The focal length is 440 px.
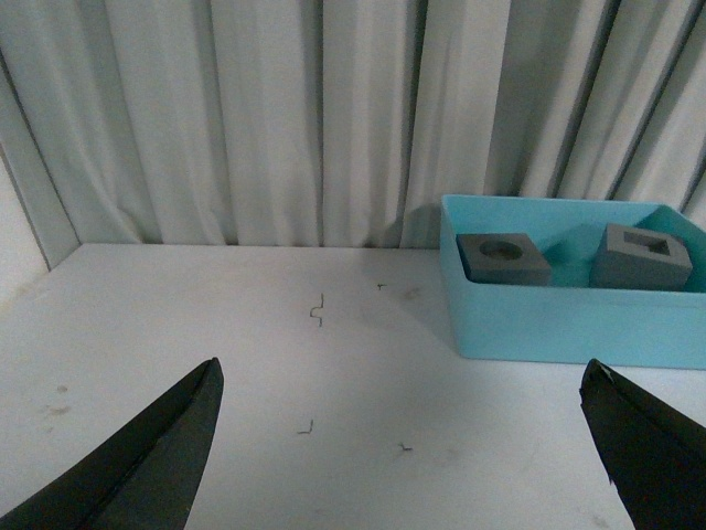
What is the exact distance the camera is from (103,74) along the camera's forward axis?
556mm

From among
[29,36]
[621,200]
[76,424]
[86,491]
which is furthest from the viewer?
[621,200]

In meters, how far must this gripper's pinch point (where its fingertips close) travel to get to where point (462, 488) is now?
0.307

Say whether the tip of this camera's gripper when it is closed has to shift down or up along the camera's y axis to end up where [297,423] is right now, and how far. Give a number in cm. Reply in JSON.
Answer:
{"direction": "down", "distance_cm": 11.9}

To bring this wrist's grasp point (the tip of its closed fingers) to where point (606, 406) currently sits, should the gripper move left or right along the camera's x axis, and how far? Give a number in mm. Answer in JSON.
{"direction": "right", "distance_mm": 44}

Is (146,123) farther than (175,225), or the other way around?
(175,225)

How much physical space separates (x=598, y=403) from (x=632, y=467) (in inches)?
0.54

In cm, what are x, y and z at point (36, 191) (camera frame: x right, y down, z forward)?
(-43.8, -11.1, 60.4)

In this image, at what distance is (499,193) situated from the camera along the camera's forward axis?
0.645 metres

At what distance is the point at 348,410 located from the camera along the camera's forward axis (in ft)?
1.387

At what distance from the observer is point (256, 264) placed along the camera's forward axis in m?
0.651

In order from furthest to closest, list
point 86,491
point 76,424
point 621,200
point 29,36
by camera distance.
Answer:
point 621,200 > point 29,36 > point 76,424 > point 86,491

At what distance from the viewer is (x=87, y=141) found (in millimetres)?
595

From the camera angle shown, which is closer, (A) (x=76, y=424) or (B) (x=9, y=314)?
(A) (x=76, y=424)

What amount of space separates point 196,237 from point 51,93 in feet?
0.853

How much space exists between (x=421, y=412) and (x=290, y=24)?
455 millimetres

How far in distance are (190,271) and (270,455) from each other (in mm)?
342

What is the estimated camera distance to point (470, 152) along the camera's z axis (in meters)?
0.594

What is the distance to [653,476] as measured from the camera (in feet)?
0.259

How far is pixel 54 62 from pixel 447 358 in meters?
0.587

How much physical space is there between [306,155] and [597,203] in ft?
1.348

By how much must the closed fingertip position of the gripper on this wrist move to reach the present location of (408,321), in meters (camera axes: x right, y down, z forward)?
(0.059, 0.040, 0.439)

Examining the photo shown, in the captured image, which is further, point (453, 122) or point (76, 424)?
point (453, 122)

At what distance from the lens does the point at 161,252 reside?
0.682 metres

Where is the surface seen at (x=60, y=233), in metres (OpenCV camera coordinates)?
(-0.437, -0.057, 0.651)

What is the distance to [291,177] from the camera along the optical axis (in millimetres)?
627

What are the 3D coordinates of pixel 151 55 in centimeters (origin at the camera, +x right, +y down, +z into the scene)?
(-24.3, -26.1, 52.8)
